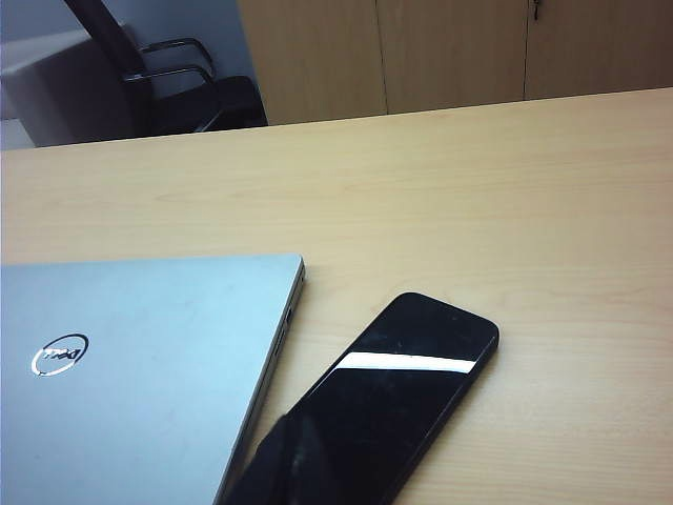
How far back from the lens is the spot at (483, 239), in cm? Maybe 42.0 cm.
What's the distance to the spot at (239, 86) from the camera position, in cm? 223.3 cm.
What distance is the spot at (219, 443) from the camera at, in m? That's 0.271 m.
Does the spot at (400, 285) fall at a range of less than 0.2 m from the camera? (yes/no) no
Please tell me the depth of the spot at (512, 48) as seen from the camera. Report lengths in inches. It's about 66.8 in away.
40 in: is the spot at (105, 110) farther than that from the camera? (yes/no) yes
